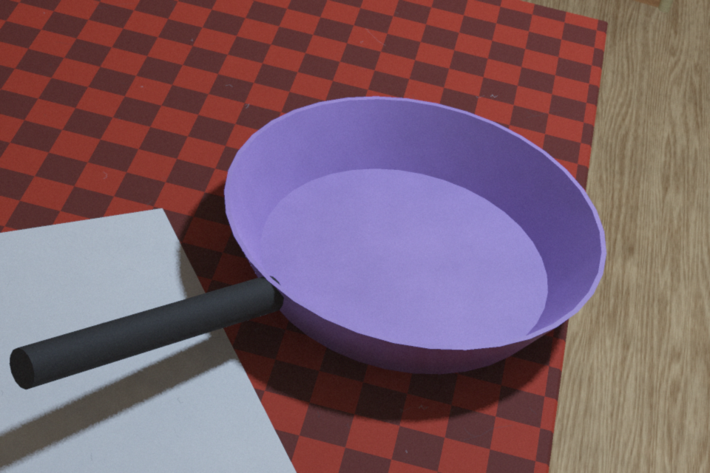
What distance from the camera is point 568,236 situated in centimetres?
100.1

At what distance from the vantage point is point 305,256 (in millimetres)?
977

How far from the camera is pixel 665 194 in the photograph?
2.23 m

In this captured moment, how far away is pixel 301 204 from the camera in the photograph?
39.96 inches

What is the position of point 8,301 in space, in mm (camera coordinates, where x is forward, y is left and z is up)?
(908, 203, -38)

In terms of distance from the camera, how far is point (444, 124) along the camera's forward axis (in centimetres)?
105.4

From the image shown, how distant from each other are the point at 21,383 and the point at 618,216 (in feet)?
4.89

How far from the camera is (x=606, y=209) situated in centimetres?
218.1

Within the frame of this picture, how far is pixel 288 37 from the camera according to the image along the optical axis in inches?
45.99

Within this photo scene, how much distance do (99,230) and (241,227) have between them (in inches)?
3.64

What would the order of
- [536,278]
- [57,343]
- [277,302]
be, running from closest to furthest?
[57,343] < [277,302] < [536,278]

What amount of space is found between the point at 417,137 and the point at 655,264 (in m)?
1.12

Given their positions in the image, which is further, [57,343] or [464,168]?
[464,168]

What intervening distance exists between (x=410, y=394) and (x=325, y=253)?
0.12 meters

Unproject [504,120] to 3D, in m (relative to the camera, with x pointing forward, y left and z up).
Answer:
(1.132, -0.109, 0.085)

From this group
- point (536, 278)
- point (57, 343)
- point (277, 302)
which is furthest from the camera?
point (536, 278)

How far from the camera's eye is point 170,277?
0.95m

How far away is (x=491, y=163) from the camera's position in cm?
104.9

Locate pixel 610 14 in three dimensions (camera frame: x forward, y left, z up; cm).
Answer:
(258.8, -42.6, 37.0)

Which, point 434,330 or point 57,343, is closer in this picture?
point 57,343

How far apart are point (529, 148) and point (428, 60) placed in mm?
169

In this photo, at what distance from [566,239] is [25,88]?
0.38 meters

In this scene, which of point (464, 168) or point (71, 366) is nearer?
point (71, 366)
